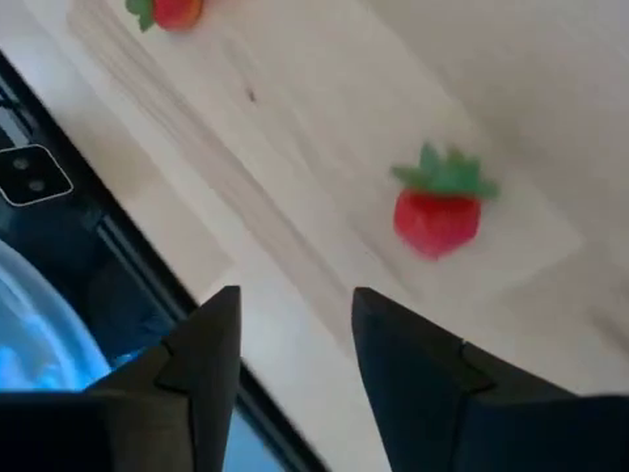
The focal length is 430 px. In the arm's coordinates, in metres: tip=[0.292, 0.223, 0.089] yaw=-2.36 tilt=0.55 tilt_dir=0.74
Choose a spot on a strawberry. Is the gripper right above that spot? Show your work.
Strawberry: at (444, 192)
Where the gripper would land: (392, 222)
Offset right in the image ≈ 0.017 m
Offset up in the image ≈ 0.013 m
Image right, in the arm's axes = (cos(yaw), sin(yaw)) = (cos(-2.36), sin(-2.36)) = (-0.710, -0.704)
Image up, in the arm's axes = (-sin(yaw), cos(yaw)) = (0.704, -0.710)
Move = offset right × image right + offset up × image up = 0.017 × (-0.710, -0.704) + 0.013 × (0.704, -0.710) = (-0.003, -0.021) m
New position = tip + move = (0.292, 0.223) + (-0.003, -0.021) = (0.289, 0.202) m
Length of the move = √((-0.003)² + (-0.021)²) = 0.021 m
Lined up (within 0.02 m)? 0.021 ≥ 0.02, so no
